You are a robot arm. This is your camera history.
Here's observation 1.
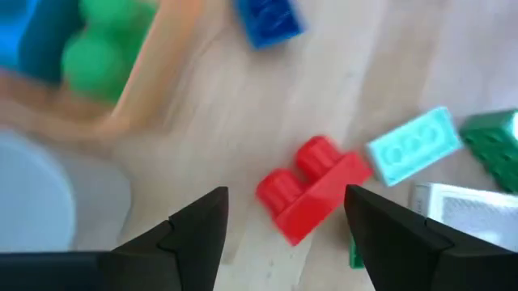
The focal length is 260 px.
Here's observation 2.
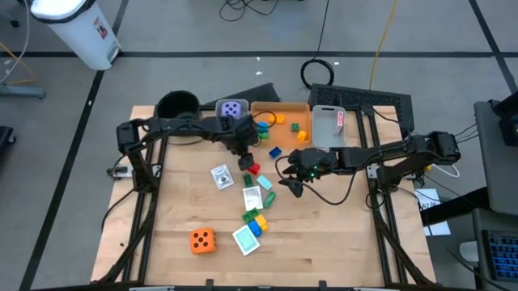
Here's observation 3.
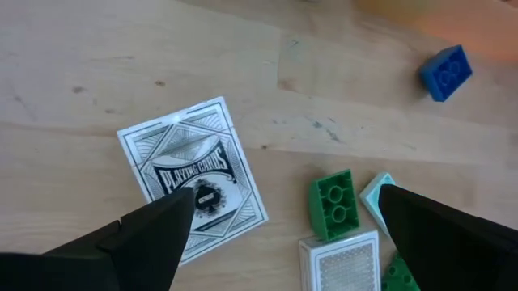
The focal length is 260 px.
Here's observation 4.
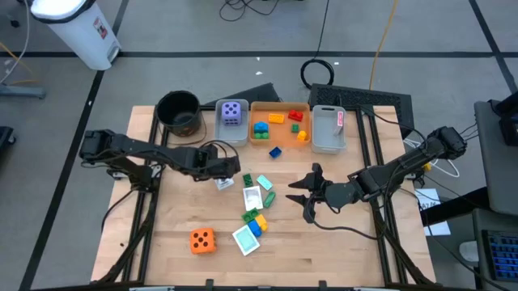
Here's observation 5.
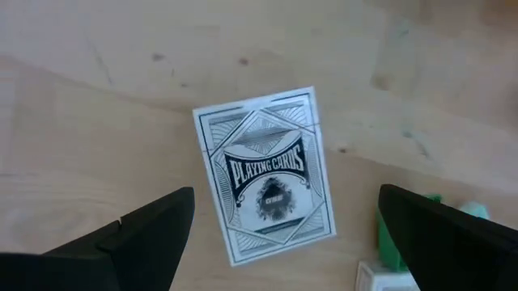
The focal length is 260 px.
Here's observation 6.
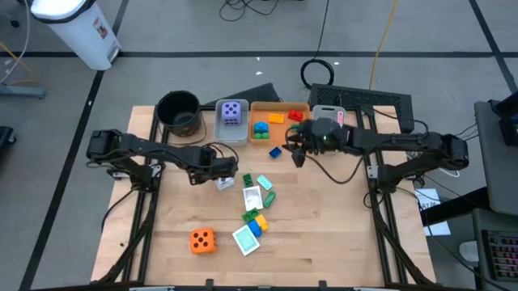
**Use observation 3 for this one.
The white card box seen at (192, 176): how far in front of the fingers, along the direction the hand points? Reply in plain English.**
The forward offset of the white card box seen at (192, 176) from the gripper's fingertips along the gripper's pointing direction is 49 mm.

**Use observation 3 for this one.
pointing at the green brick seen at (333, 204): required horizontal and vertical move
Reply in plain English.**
Lining up the fingers on the green brick seen at (333, 204) means moving them 45 mm to the right and 53 mm down.

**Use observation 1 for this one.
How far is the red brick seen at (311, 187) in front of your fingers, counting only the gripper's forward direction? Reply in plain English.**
The forward offset of the red brick seen at (311, 187) from the gripper's fingertips along the gripper's pointing direction is 30 mm.

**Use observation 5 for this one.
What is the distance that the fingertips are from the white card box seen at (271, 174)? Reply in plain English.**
The white card box seen at (271, 174) is located 36 mm from the end effector's fingertips.

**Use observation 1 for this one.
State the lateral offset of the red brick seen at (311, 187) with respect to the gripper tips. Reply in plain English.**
Centering the tool tip on the red brick seen at (311, 187) calls for a sideways translation of 17 mm to the right.

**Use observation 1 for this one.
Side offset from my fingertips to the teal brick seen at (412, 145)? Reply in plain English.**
The arm's lateral step to align the jaws with the teal brick seen at (412, 145) is 92 mm to the right.

